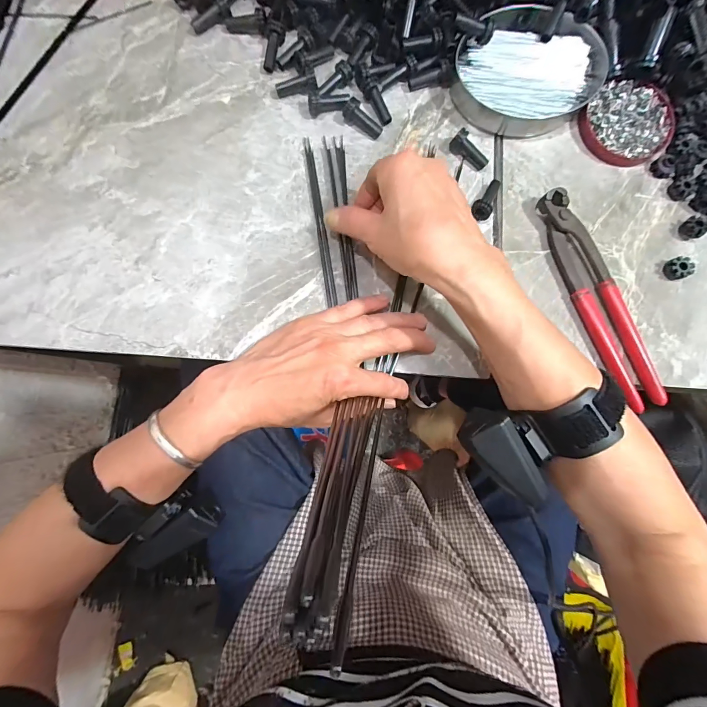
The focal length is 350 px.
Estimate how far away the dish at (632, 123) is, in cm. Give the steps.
Opposite edges: (577, 123), (675, 123)
Actual size ≈ 9.2 cm
Size in pixels = 675 - 577 = 98 px
Depth = focal length * actual size / size in pixels = 350 * 9.2 / 98 = 32.9 cm
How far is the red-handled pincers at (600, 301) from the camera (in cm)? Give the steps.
Opposite edges: (548, 190), (656, 405)
Actual size ≈ 20.9 cm
Size in pixels = sqrt((656 - 548)^2 + (405 - 190)^2) = 241 px
Depth = focal length * actual size / size in pixels = 350 * 20.9 / 241 = 30.4 cm
